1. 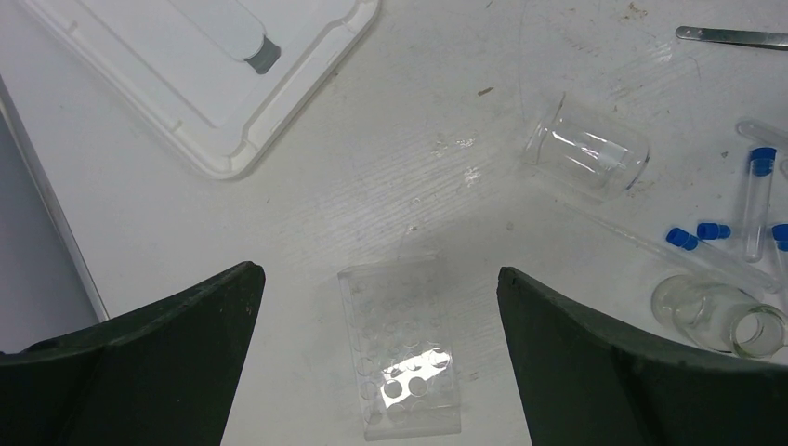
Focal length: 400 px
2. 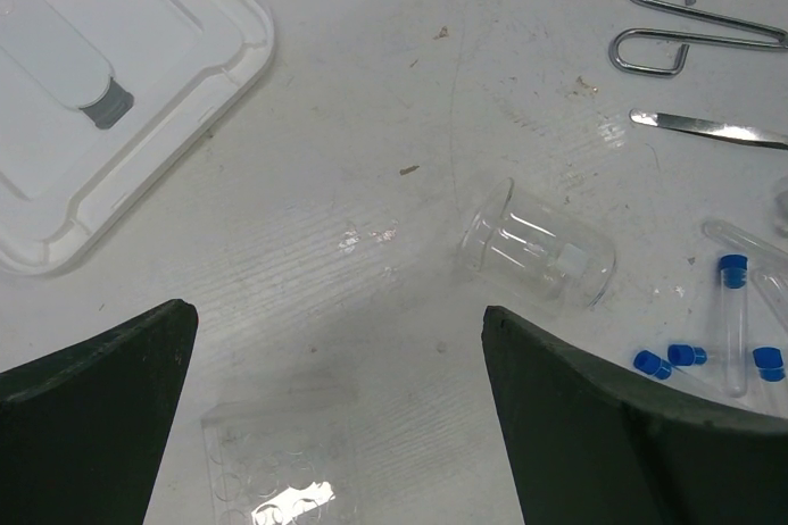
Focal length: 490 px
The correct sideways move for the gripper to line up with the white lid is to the left.
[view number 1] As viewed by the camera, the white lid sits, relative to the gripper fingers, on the left.
